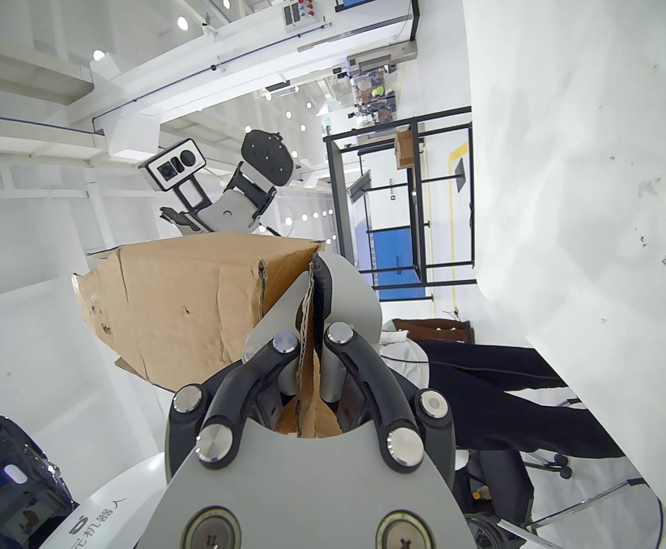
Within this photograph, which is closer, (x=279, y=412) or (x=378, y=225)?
(x=279, y=412)

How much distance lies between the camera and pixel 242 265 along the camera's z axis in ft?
0.309

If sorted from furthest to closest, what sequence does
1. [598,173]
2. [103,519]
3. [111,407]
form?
[111,407] > [103,519] > [598,173]

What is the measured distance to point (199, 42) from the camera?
8.707 feet

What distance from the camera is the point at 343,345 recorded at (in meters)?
0.084

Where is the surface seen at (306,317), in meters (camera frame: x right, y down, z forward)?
(-0.011, 0.017, 0.100)

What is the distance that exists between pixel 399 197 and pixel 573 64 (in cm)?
415.0

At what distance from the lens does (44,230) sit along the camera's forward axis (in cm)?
234.0

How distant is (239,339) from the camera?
106 millimetres

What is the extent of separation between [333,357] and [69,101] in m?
4.365

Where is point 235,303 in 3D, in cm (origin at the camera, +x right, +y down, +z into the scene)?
(-3.8, 1.1, 10.0)

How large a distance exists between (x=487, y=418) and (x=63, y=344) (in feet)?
11.263

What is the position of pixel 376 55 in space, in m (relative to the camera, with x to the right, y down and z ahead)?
(0.605, -3.079, 3.411)

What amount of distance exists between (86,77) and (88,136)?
684mm

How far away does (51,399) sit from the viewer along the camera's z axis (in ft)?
6.959

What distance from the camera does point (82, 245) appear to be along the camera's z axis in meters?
2.647

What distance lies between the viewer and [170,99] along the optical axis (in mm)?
2715

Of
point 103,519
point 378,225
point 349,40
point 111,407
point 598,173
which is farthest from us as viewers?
point 378,225

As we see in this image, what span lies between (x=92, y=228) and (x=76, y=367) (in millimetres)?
1519

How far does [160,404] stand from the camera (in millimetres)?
2991

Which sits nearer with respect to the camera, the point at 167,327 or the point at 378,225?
the point at 167,327

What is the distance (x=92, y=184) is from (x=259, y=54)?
2443mm

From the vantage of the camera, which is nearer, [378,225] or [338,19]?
[338,19]
